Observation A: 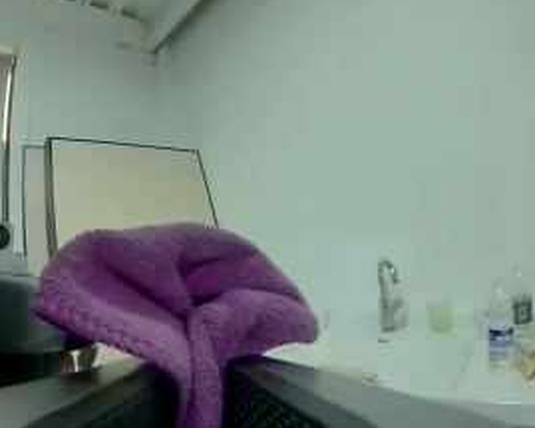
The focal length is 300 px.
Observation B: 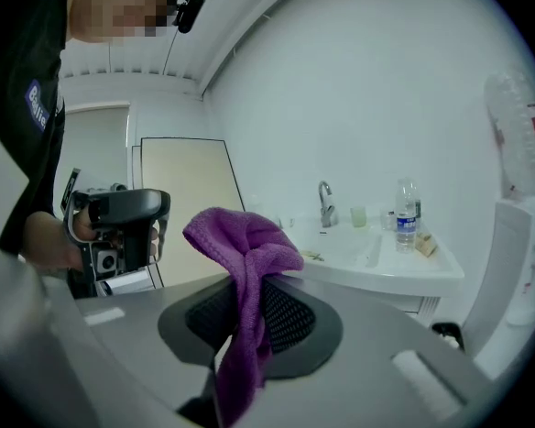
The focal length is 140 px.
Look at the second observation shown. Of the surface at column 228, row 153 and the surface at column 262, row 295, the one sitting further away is the surface at column 228, row 153.
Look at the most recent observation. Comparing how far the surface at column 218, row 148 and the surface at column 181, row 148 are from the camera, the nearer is the surface at column 181, row 148.
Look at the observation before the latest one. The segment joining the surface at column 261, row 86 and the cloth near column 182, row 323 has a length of 5.3 feet.
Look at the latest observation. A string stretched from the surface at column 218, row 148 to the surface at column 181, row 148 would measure 1.4 feet.
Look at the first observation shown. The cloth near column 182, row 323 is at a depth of 0.3 feet.
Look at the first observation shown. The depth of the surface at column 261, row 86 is 5.1 feet.
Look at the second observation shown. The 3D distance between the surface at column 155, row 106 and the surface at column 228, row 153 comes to 4.1 feet.
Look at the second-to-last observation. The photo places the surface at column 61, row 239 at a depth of 3.7 feet.
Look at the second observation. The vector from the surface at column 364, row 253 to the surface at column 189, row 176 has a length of 4.7 feet.
